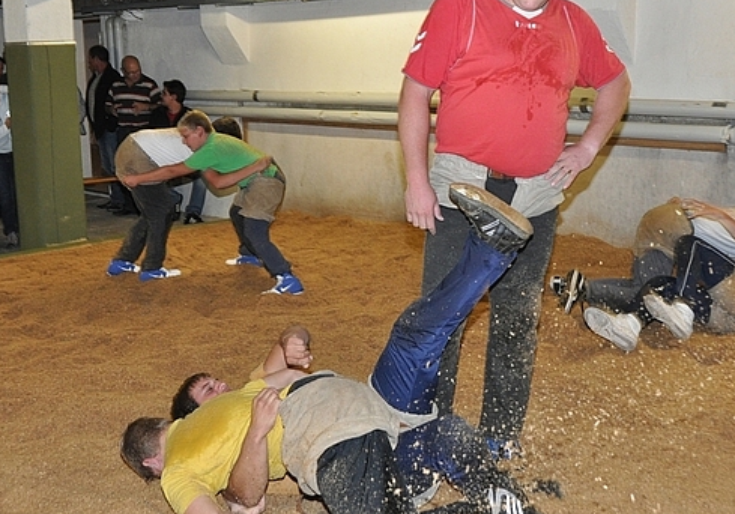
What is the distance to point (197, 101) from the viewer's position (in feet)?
34.5

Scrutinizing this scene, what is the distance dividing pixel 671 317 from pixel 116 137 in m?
7.00

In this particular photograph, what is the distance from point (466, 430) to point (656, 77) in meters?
5.06

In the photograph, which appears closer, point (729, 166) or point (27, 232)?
point (729, 166)

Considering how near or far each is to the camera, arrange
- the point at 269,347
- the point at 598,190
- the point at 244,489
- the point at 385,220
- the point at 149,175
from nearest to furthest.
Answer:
the point at 244,489, the point at 269,347, the point at 149,175, the point at 598,190, the point at 385,220

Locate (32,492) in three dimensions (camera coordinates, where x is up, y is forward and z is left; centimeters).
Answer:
(-84, 351, 119)

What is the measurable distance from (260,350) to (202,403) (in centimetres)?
179

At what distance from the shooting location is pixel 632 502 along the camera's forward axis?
332cm

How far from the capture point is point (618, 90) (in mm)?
3264

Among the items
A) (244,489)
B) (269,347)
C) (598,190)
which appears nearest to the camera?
(244,489)

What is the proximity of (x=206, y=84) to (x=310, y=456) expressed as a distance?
832 cm

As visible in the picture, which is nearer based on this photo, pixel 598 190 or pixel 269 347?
pixel 269 347

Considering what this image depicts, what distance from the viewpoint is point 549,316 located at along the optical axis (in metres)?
5.60

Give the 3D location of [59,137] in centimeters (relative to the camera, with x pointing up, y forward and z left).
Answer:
(99, 819, 256)

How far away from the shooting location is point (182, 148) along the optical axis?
6.57 metres

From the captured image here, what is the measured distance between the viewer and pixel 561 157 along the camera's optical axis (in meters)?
3.14

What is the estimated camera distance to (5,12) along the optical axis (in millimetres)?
8143

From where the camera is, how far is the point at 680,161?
727cm

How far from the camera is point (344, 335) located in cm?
536

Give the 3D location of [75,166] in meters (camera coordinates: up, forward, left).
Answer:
(0.77, 8.31, 2.46)

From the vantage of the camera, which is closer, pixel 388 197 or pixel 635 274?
pixel 635 274

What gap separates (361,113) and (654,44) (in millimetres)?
2649

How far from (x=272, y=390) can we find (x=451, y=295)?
0.59 m
